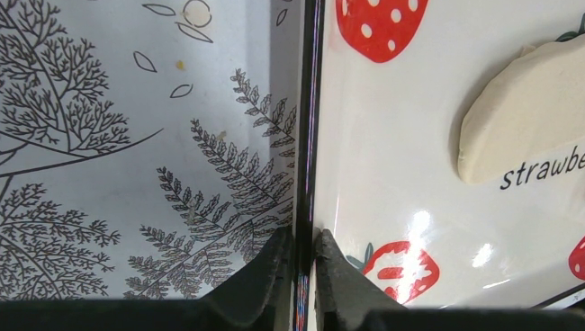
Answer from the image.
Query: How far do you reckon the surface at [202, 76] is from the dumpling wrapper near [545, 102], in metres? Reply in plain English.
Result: They're about 0.16 meters apart.
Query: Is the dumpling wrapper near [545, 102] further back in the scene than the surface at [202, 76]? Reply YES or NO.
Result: YES
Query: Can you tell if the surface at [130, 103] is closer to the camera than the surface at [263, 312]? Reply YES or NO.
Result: NO
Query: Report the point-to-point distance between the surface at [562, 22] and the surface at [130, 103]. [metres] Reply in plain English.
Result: Estimated: 0.18 meters.
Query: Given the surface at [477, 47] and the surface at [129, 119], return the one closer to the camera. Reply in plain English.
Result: The surface at [129, 119] is closest.
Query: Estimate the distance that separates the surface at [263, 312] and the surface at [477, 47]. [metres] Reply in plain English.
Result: Around 0.13 meters.
